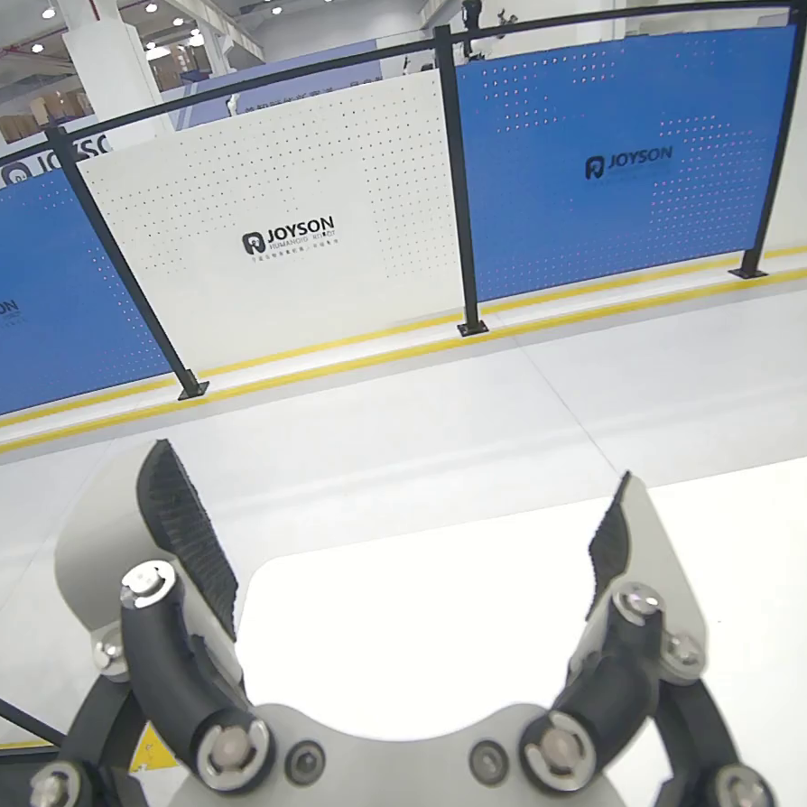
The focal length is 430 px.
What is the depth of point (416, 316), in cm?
211.6
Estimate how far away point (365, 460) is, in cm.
156.2
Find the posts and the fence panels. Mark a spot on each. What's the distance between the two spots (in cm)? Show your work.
Posts: pixel (458, 206), depth ≈ 180.3 cm
Fence panels: pixel (616, 221), depth ≈ 190.7 cm
Difference across the image ≈ 72.9 cm
Depth difference = 190.7 - 180.3 = 10.4 cm
Total distance = sqrt(difference across the image^2 + depth difference^2) = sqrt(72.9^2 + 10.4^2) = 73.6 cm
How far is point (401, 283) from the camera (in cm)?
200.4
